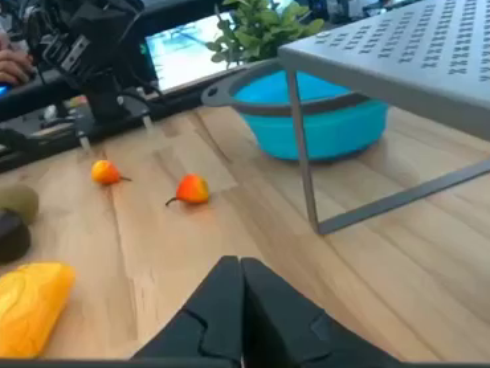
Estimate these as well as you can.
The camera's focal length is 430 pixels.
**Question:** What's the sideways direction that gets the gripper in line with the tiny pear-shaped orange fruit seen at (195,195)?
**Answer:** left

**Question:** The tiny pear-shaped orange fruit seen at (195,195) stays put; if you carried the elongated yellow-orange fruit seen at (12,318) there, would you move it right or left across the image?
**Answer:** right

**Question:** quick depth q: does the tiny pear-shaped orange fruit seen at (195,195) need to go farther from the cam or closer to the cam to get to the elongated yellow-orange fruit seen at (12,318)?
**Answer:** closer

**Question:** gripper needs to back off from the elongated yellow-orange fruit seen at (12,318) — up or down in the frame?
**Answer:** up

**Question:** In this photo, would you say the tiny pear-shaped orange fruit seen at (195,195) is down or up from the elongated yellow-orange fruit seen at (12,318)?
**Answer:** up

